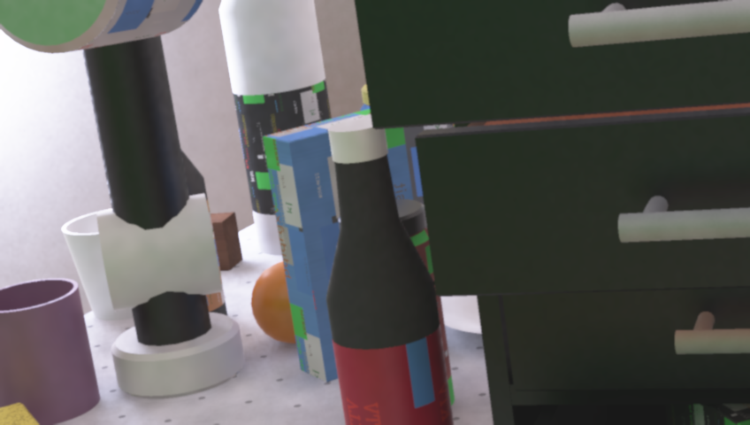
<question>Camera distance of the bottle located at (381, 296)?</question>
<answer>32.0 inches</answer>
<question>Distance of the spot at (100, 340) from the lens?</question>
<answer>50.3 inches</answer>
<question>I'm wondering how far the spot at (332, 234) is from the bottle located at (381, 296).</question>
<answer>11.1 inches</answer>
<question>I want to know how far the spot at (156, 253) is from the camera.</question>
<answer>43.5 inches</answer>
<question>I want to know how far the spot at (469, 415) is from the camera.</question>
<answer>39.8 inches</answer>
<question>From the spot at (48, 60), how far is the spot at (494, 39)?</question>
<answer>52.9 inches</answer>
